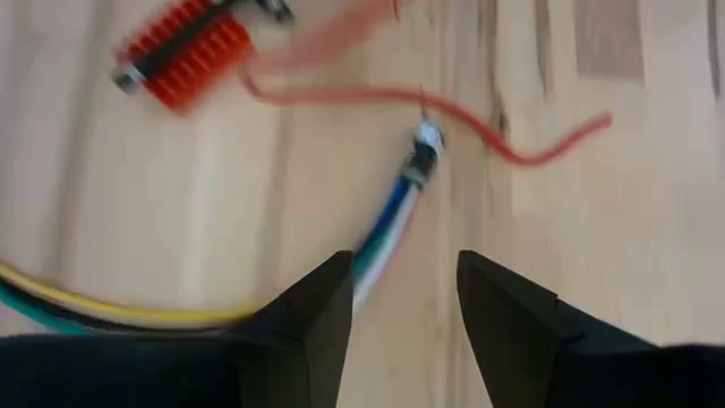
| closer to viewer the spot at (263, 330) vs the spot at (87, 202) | spot at (263, 330) |
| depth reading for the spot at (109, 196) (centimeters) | 21 |
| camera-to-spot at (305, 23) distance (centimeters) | 23 |
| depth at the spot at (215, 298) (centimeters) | 20 |
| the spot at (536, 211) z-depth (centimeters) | 21 |
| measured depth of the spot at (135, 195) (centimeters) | 21 |
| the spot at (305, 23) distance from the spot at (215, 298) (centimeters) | 17 |
